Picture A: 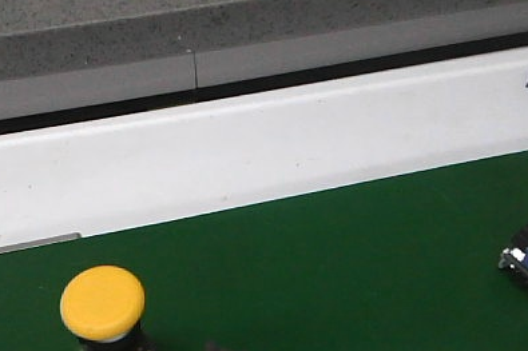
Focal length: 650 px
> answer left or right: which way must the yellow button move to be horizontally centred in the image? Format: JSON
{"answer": "right"}
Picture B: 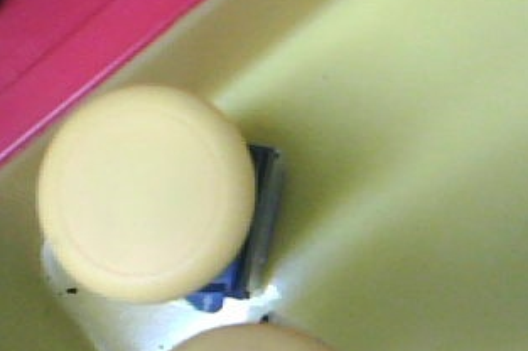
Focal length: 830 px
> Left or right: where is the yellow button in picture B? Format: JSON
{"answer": "left"}
